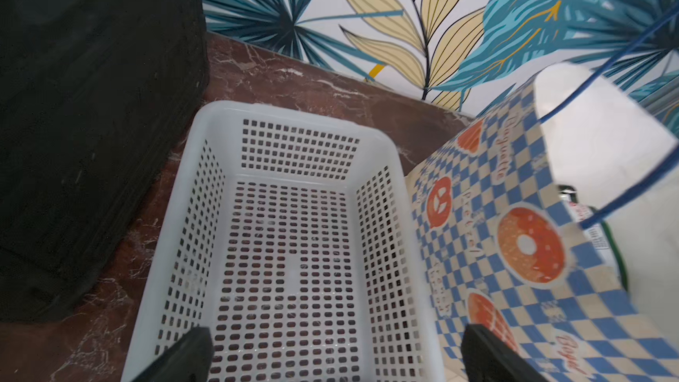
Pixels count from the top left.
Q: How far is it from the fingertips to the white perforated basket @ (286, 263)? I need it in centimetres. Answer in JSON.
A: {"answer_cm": 27.1}
